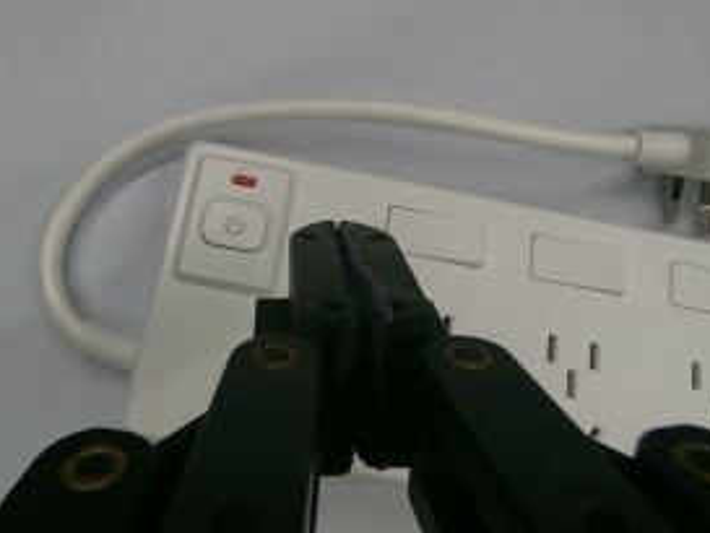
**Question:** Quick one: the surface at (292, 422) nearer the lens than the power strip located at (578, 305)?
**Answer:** yes

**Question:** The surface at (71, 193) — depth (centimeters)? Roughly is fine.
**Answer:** 17 cm

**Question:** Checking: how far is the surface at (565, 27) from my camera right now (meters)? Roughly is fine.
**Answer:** 0.23 m

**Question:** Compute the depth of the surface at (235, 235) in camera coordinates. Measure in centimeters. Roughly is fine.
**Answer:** 16 cm

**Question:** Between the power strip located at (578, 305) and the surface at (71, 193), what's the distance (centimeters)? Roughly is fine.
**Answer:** 16 cm

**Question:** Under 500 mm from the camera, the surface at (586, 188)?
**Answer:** yes

